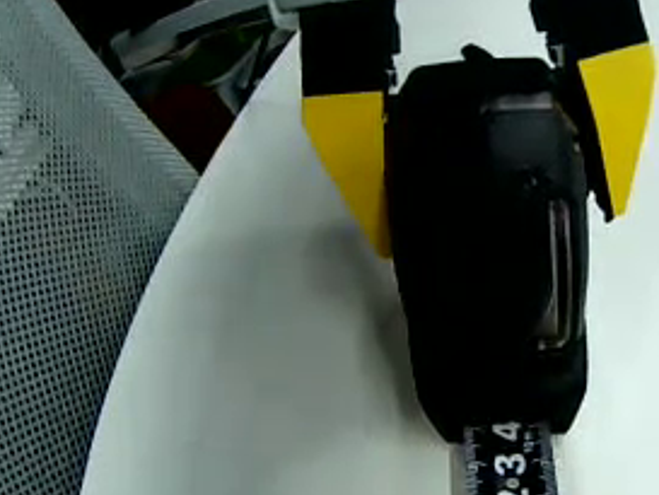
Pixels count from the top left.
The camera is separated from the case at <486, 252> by 10 cm.
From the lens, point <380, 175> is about 13 cm away.
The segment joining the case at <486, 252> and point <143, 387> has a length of 15 cm.
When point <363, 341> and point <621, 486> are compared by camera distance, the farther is point <363, 341>.
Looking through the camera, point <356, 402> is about 16 cm away.
